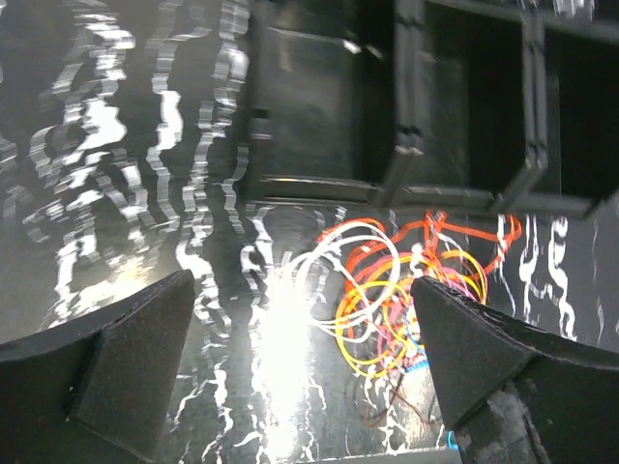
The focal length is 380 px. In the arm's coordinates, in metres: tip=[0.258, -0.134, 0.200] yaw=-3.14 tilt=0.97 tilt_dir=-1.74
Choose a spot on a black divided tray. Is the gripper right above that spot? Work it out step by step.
Black divided tray: at (465, 105)
Where the gripper would land: (255, 273)
Offset right in the image ≈ 0.215 m
Offset up in the image ≈ 0.178 m
Image right, in the arm's axes = (cos(yaw), sin(yaw)) = (cos(-3.14), sin(-3.14)) = (-1.000, -0.002)
Image up, in the arm's axes = (-sin(yaw), cos(yaw)) = (0.002, -1.000)
Move = offset right × image right + offset up × image up = 0.215 × (-1.000, -0.002) + 0.178 × (0.002, -1.000) = (-0.215, -0.178) m
Target = tip + move = (0.258, -0.134) + (-0.215, -0.178) = (0.043, -0.312) m
Distance to move = √((-0.215)² + (-0.178)²) = 0.279 m
Lined up (within 0.02 m)? 0.279 ≥ 0.02, so no
